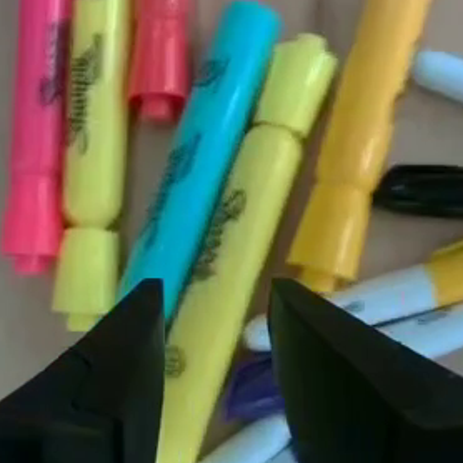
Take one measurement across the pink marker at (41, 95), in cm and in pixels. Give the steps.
True size ≈ 1.5 cm
Endpoints: (13, 93), (64, 97)
Size in the image = √((64 - 13)² + (97 - 93)²) = 51 px
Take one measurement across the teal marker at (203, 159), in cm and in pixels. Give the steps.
True size ≈ 1.7 cm
Endpoints: (172, 148), (228, 169)
Size in the image = √((228 - 172)² + (169 - 148)²) = 60 px
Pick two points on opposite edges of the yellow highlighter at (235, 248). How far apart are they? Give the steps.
True size ≈ 1.7 cm
Endpoints: (204, 238), (264, 259)
Size in the image = √((264 - 204)² + (259 - 238)²) = 64 px
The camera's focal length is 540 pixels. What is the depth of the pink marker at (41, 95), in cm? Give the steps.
Distance from the camera = focal length · true size / size in the image = 540 · 1.5 / 51 = 15.9 cm
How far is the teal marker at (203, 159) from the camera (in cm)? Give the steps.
Distance from the camera = focal length · true size / size in the image = 540 · 1.7 / 60 = 15.3 cm
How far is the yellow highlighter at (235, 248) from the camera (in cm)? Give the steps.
Distance from the camera = focal length · true size / size in the image = 540 · 1.7 / 64 = 14.3 cm
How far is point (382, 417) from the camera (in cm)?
6.2
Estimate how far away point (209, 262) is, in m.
0.15
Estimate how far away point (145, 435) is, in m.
0.08
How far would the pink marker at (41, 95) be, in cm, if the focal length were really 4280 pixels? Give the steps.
Distance from the camera = focal length · true size / size in the image = 4280 · 1.5 / 51 = 125.9 cm
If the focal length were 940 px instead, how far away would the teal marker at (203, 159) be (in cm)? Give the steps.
Distance from the camera = focal length · true size / size in the image = 940 · 1.7 / 60 = 26.6 cm
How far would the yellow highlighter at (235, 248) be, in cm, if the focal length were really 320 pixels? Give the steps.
Distance from the camera = focal length · true size / size in the image = 320 · 1.7 / 64 = 8.5 cm
